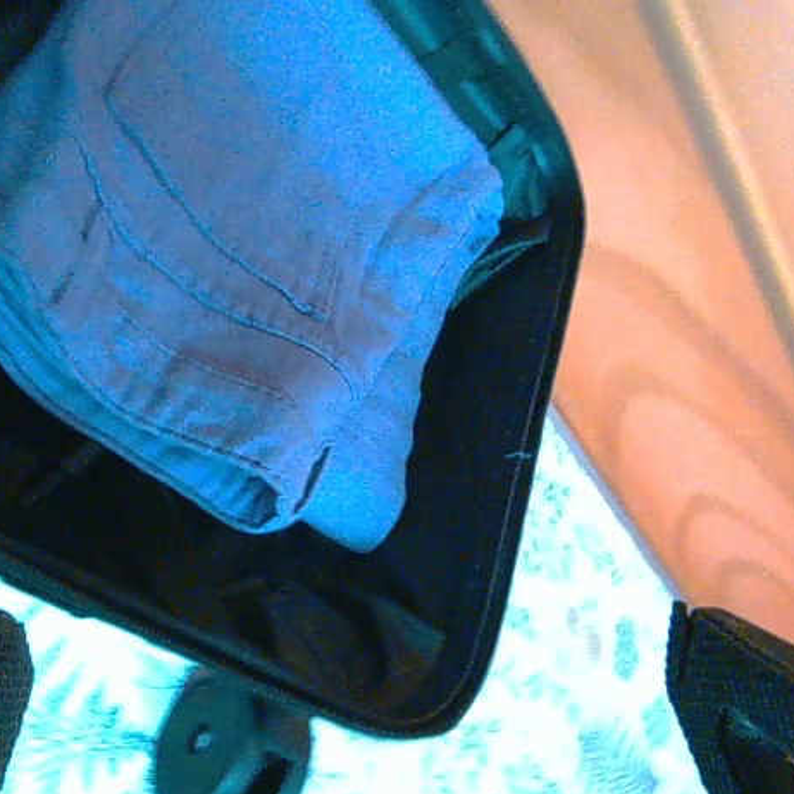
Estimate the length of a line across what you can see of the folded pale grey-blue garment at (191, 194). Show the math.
Real size: about 23.4 cm
Endpoints: (12, 79), (432, 349)
Size in the image = sqrt((432 - 12)^2 + (349 - 79)^2) = 499 px
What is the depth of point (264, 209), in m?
0.294
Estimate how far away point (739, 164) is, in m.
0.395
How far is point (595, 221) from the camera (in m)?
0.460
